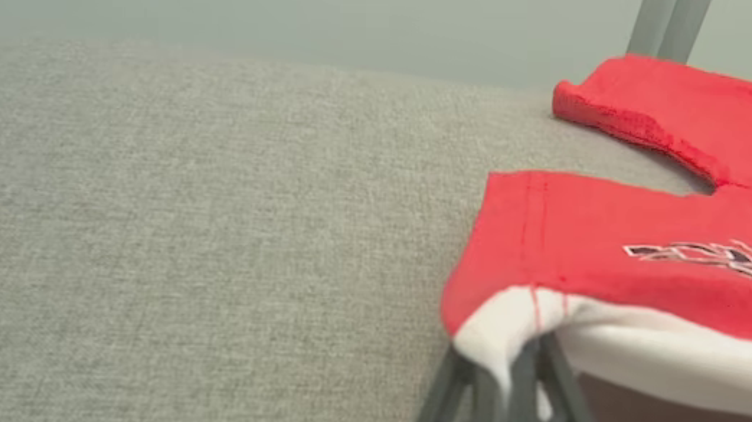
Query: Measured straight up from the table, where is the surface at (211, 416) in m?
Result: 0.000 m.
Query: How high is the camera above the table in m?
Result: 0.132 m.
